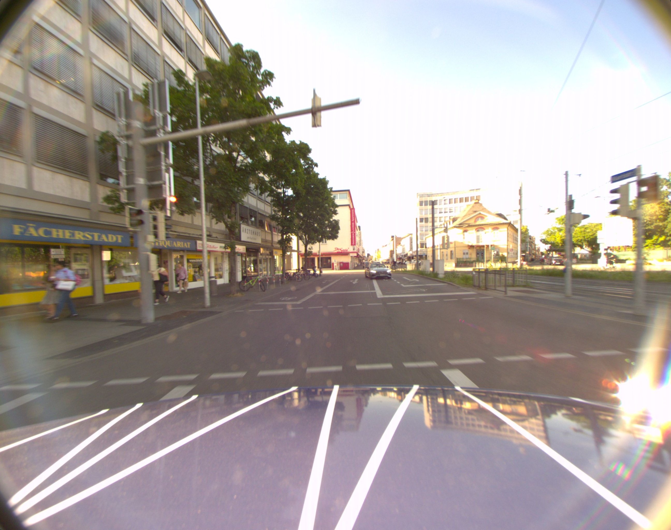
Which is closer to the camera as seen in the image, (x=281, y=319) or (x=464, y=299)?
(x=281, y=319)

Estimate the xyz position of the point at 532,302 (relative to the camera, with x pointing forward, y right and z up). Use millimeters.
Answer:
(7554, 6257, -1126)

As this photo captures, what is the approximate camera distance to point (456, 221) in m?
51.6

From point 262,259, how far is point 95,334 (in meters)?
19.0

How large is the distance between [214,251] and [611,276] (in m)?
24.7

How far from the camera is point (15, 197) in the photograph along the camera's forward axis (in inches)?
292

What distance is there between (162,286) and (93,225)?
2.91 metres

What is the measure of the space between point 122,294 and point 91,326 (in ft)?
15.3

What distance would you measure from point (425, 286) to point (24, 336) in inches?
571

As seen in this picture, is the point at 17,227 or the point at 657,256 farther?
the point at 657,256

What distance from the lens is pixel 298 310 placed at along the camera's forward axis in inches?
339

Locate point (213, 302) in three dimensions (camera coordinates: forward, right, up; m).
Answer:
(10.56, -5.52, -1.58)

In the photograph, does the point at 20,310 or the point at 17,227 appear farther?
the point at 20,310

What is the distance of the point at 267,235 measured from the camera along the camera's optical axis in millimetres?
25872

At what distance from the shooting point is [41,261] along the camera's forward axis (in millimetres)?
8437

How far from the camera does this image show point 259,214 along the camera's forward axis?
2385cm

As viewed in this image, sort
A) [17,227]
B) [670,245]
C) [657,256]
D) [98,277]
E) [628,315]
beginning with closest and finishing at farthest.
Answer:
1. [628,315]
2. [17,227]
3. [98,277]
4. [657,256]
5. [670,245]

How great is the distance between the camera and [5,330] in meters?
6.24

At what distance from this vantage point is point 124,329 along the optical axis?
646 centimetres

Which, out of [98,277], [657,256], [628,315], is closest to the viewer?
[628,315]

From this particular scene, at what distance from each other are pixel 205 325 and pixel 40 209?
23.8 ft

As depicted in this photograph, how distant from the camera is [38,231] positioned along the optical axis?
22.1 feet

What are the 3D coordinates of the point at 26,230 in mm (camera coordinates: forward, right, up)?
(6508, -8583, 1019)
